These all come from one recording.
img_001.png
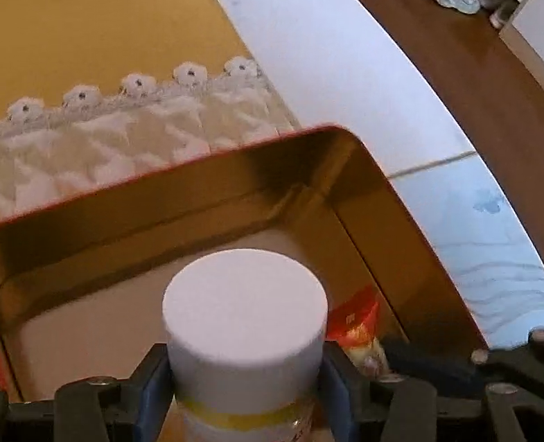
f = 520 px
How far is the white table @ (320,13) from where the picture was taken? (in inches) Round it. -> around 16 inches
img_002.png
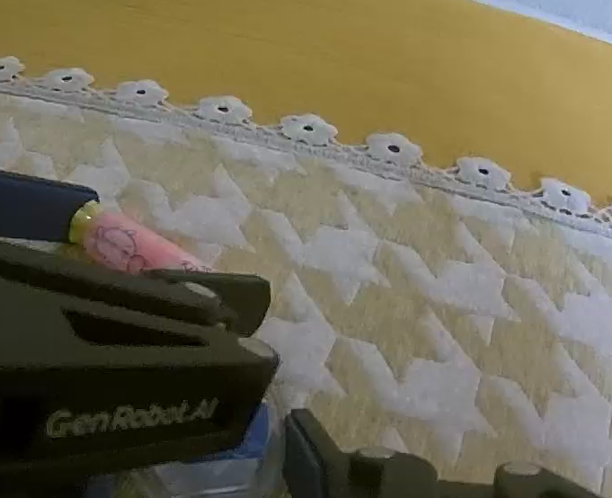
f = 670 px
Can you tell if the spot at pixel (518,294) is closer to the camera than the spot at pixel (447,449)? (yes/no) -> no
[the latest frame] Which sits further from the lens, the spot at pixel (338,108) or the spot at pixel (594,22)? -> the spot at pixel (594,22)
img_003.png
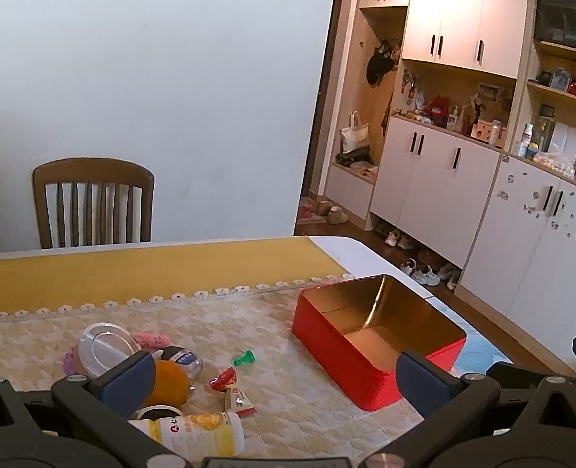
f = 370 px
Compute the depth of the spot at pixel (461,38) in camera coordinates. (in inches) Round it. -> around 79 inches
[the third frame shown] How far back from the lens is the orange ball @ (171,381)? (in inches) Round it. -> around 14 inches
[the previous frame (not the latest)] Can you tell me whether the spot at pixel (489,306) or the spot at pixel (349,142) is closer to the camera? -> the spot at pixel (489,306)
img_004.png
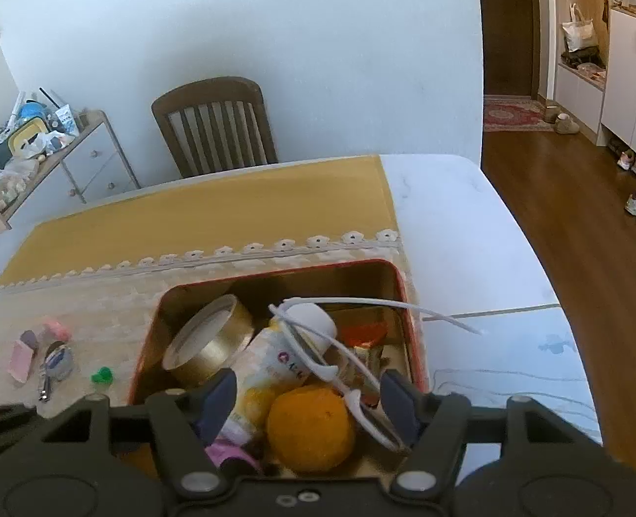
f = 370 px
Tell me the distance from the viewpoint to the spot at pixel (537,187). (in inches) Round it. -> around 63 inches
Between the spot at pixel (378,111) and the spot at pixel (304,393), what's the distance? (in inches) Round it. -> around 43 inches
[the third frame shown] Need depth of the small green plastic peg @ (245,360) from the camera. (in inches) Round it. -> around 17 inches
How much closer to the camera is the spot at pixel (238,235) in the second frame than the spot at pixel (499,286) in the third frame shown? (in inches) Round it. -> 69 inches
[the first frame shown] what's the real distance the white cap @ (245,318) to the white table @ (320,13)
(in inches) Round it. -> around 13 inches
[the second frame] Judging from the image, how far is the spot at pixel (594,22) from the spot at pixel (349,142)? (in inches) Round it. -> around 37 inches
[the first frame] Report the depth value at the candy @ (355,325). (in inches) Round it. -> around 8 inches
